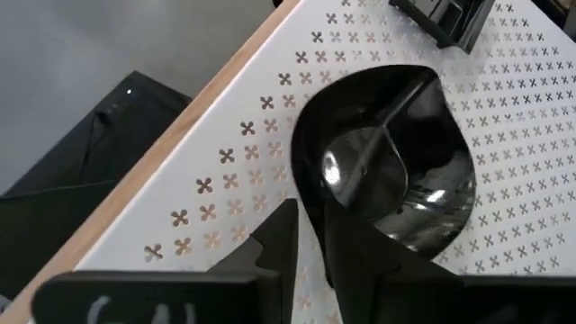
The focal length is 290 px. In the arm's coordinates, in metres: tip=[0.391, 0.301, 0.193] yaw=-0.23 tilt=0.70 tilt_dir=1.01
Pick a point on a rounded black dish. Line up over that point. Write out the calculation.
Rounded black dish: pixel (387, 162)
Spot straight below the gripper: (305, 219)
Error right in the picture ~ 0.043 m
Error up in the picture ~ 0.030 m
Picture right, in the arm's axes = (cos(yaw), sin(yaw)) = (cos(-0.23), sin(-0.23)) = (0.974, -0.228)
Picture up, in the arm's axes = (-sin(yaw), cos(yaw)) = (0.228, 0.974)
Move = error right * picture right + error up * picture up = 0.043 * (0.974, -0.228) + 0.030 * (0.228, 0.974) = (0.049, 0.019) m
Goal = tip + move = (0.391, 0.301) + (0.049, 0.019) = (0.440, 0.320) m
Length of the move = sqrt(0.049**2 + 0.019**2) = 0.053 m
Lined up before moving (within 0.02 m)? 0.053 >= 0.02, so no
